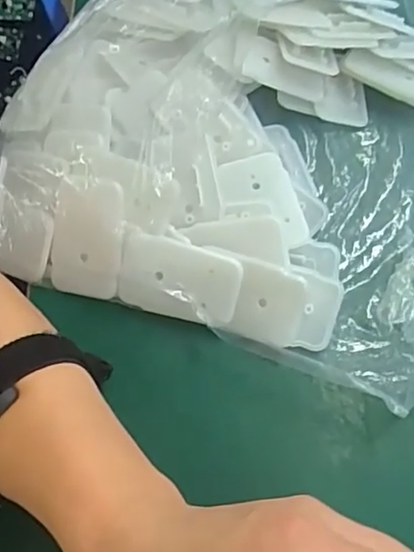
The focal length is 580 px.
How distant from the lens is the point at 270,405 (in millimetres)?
328

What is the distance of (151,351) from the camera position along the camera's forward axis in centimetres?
34.2

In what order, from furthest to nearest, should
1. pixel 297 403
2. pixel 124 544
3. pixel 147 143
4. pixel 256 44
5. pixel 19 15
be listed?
pixel 19 15 > pixel 256 44 > pixel 147 143 > pixel 297 403 > pixel 124 544

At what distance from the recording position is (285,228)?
350 mm

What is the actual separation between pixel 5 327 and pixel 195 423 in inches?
4.67

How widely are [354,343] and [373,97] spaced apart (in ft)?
0.623

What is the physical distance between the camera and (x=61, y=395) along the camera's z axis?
0.264 metres

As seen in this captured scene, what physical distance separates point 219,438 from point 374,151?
0.221 metres

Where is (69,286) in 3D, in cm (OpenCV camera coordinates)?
(-8.2, 0.7, 34.9)

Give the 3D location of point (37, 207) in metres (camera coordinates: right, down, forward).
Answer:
(-0.101, -0.041, 0.350)

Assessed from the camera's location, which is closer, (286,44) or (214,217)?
(214,217)

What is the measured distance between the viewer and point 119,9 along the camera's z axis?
0.392 m

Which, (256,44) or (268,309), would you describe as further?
(256,44)

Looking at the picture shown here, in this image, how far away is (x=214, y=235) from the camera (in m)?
0.339

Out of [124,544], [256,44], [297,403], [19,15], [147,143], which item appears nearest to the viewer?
[124,544]

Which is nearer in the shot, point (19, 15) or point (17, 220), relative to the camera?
point (17, 220)

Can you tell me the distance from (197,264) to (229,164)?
0.259ft

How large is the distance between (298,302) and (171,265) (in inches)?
2.91

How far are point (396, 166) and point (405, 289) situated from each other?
0.096 metres

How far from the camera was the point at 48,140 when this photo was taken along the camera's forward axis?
0.358 metres

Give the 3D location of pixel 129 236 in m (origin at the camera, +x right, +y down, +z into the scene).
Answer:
(-0.044, -0.022, 0.330)

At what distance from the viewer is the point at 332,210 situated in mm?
377

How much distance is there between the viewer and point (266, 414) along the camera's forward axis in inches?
12.88
